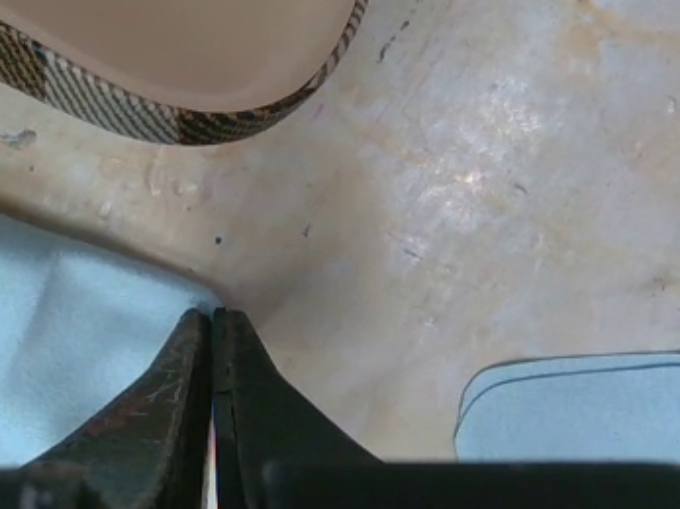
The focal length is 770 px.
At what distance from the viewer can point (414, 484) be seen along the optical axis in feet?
0.114

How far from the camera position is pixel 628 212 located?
0.145 m

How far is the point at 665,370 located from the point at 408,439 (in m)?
0.051

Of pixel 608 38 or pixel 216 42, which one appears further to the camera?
pixel 608 38

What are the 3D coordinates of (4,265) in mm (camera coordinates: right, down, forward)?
(-63, 2, 138)

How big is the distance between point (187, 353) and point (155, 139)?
0.040 meters

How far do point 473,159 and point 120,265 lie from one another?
6.8 cm

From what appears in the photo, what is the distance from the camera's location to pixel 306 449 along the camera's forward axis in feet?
0.269

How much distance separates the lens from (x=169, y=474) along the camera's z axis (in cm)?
7.2

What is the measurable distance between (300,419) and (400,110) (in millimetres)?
65

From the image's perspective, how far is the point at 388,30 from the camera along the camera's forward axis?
13.1 cm

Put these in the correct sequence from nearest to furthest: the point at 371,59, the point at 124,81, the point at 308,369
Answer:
1. the point at 124,81
2. the point at 371,59
3. the point at 308,369

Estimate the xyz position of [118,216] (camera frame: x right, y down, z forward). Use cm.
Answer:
(-4.2, -0.7, 14.2)

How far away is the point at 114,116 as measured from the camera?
82mm

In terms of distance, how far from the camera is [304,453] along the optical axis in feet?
0.264

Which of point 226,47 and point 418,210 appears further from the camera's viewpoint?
point 418,210

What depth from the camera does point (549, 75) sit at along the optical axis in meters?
0.136

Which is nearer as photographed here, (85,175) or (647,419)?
(85,175)

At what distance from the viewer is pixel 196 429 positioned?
0.087m

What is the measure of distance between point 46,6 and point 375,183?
7.3 centimetres

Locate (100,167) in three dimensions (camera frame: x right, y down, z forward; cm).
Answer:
(-4.4, -1.6, 13.8)

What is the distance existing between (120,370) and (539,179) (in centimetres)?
8.7

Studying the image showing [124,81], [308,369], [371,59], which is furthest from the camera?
[308,369]
